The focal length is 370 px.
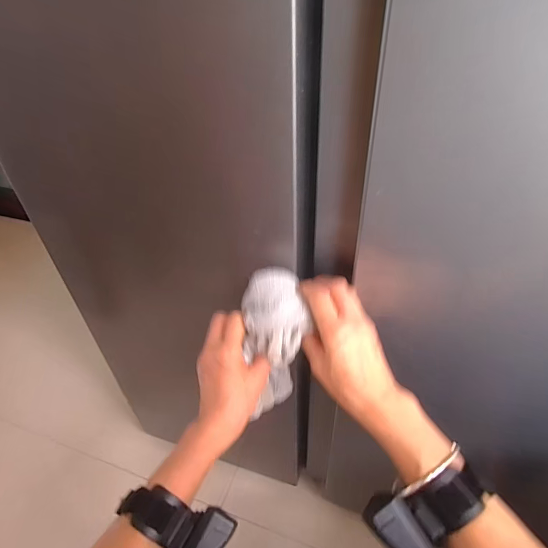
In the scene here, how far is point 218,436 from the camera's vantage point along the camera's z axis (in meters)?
0.37

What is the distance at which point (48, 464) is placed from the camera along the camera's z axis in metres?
0.96

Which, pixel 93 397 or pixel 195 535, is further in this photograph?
pixel 93 397

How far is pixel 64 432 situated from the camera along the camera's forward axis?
3.260ft

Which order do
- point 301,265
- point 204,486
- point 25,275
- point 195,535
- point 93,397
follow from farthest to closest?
point 25,275 > point 93,397 > point 204,486 > point 301,265 > point 195,535

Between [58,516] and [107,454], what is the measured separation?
0.16 m

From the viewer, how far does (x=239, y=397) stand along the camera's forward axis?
383mm

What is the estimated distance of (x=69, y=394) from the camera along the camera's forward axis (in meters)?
1.03

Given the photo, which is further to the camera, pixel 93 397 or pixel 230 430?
pixel 93 397

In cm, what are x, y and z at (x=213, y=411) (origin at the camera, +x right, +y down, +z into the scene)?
(-6.1, 13.8, 37.5)

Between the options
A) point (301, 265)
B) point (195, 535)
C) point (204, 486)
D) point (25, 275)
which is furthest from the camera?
point (25, 275)

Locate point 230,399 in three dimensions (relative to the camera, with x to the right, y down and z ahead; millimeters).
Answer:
(-44, 127, 380)

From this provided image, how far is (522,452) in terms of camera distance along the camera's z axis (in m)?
0.81

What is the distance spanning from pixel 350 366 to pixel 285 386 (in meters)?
0.13

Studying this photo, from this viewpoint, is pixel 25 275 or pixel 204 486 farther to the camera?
pixel 25 275

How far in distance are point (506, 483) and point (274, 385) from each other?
0.72 m

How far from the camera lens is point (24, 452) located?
0.97 m

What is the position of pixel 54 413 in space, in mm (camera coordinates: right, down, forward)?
(-595, 377, 1016)

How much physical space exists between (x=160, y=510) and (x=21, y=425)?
0.91m

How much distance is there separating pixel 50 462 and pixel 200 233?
2.438 feet

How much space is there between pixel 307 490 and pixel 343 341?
0.69 m

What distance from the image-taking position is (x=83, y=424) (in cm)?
100.4

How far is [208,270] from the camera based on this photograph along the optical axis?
780 mm
